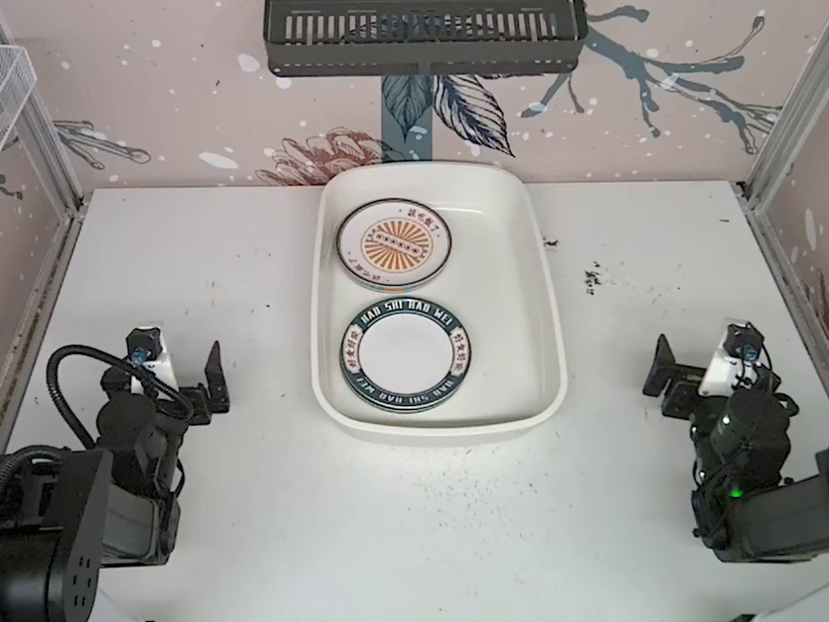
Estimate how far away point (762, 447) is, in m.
0.683
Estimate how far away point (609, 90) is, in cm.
113.6
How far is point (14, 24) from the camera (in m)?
1.031
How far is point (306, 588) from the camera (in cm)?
82.9
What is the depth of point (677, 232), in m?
1.186
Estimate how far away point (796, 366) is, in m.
1.027
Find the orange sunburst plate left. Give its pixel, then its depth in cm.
(386, 245), 113.3 cm
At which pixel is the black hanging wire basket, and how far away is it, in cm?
(316, 22), 95.6 cm
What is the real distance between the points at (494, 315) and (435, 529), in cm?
32.6
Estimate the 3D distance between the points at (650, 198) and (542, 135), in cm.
22.0
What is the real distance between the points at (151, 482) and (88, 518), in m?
0.228
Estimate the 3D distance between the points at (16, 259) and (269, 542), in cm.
62.3
